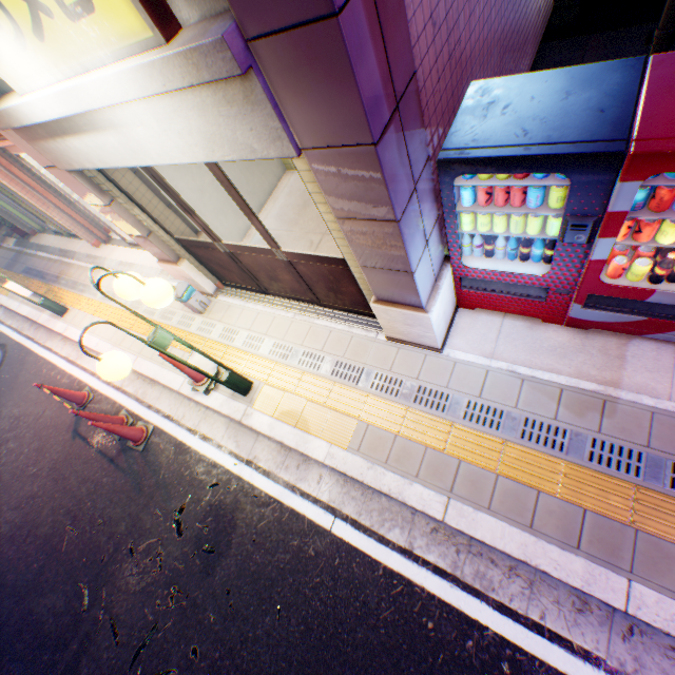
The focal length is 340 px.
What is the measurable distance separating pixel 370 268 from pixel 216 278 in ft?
11.8

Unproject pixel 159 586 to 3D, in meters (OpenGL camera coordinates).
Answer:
(-2.18, -3.07, -4.15)

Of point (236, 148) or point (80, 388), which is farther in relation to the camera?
point (80, 388)

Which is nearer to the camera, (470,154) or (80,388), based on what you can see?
(470,154)

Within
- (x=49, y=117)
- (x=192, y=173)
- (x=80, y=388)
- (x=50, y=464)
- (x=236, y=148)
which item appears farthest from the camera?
(x=80, y=388)

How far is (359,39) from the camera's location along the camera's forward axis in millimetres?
1547

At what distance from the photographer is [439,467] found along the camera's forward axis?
11.2 feet

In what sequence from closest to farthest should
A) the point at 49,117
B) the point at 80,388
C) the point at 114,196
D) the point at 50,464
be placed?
the point at 49,117 → the point at 114,196 → the point at 50,464 → the point at 80,388

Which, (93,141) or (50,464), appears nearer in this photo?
(93,141)

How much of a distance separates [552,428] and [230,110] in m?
3.70

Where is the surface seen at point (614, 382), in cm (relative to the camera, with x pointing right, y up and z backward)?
(263, -43, -321)

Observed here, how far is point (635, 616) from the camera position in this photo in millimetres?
2498

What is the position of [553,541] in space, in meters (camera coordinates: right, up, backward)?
(1.82, -1.72, -2.85)

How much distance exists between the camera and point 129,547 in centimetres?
455

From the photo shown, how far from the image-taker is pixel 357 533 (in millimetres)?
3619

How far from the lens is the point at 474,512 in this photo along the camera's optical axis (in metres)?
3.15

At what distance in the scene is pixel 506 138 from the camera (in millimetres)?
2301

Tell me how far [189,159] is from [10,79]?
1668mm

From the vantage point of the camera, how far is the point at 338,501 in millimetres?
3828

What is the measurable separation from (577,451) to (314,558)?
2842 millimetres

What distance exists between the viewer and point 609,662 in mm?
2570

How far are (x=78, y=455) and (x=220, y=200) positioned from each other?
4.96 m

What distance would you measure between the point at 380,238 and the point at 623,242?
184cm
